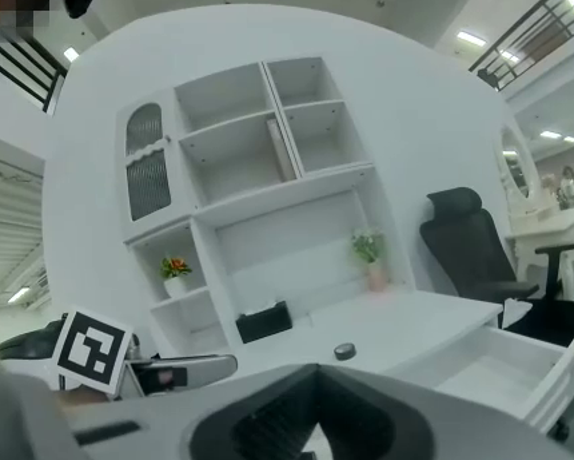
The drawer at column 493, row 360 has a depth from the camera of 0.251m.
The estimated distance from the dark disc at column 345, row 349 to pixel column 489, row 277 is 0.927m.
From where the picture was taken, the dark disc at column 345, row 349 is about 0.373m away.
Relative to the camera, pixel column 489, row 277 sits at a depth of 0.677m.
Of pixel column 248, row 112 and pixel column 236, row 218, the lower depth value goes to pixel column 236, row 218.
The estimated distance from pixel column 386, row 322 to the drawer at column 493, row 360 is 0.295m.
